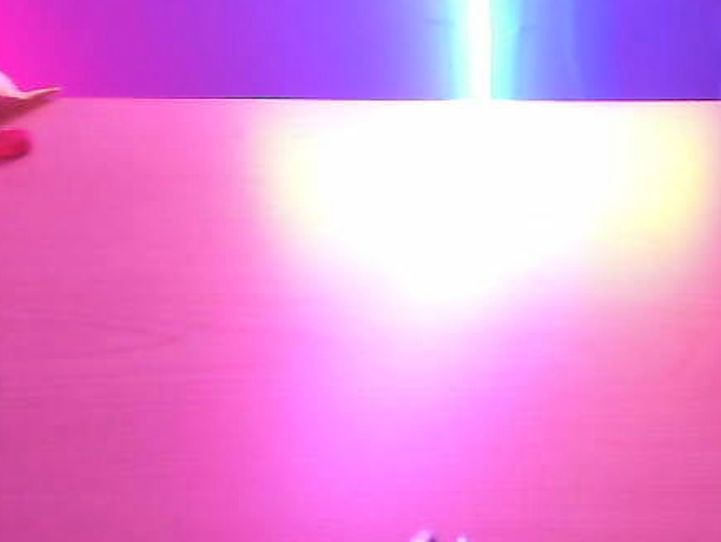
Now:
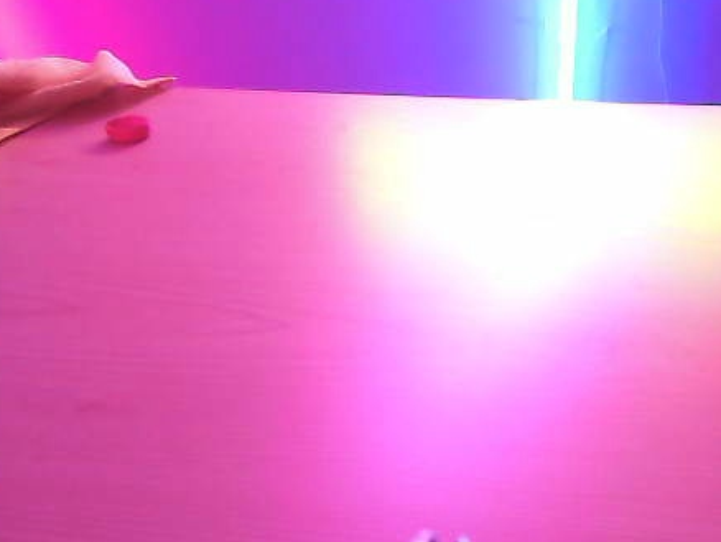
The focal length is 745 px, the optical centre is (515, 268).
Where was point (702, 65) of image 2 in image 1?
[612, 61]
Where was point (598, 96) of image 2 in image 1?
[514, 94]
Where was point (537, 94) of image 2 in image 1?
[452, 94]
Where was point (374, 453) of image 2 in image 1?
[272, 466]
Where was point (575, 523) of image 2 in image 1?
[475, 519]
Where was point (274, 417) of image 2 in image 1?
[166, 436]
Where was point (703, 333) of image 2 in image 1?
[603, 324]
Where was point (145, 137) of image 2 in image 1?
[27, 151]
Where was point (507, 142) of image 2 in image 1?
[412, 144]
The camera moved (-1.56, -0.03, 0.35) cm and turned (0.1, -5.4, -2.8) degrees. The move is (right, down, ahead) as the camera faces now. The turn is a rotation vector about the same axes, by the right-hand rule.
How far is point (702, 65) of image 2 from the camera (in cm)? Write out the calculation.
Match in image 1: (612, 61)
Lens distortion: small
Without the rotation = (612, 61) rotated by (-0.1, 5.4, 2.8) degrees = (695, 66)
Disparity in x = 695 − 702 = -7 px, too small to triangulate
Estimated depth ≈ 184.8 cm
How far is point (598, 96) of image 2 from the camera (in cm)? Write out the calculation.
Match in image 1: (514, 94)
Lens distortion: small
Without the rotation = (514, 94) rotated by (-0.1, 5.4, 2.8) degrees = (593, 96)
Disparity in x = 593 − 598 = -5 px, too small to triangulate
Estimated depth ≈ 191.8 cm
